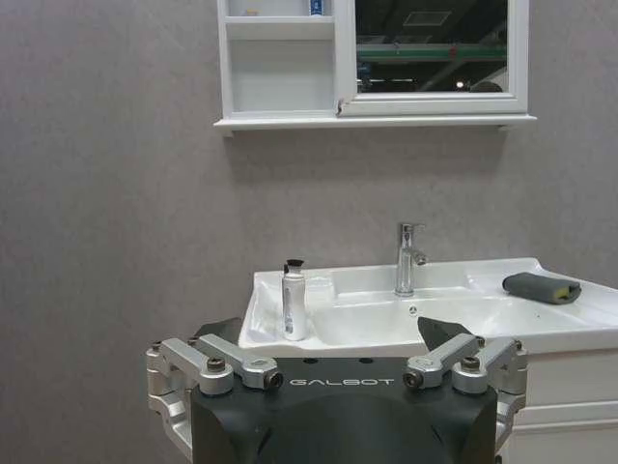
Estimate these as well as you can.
The estimated distance from the dark grey towel seen at [541, 286] to the white cabinet seen at [281, 72] is 33.3 in.
Measured from the camera, the black cap seen at [295, 263] is 27.6 in away.
Along the camera's viewing axis, the dark grey towel seen at [541, 286] is 35.4 in out.
Point [210, 112] lies at roughly 39.9 in from the camera.
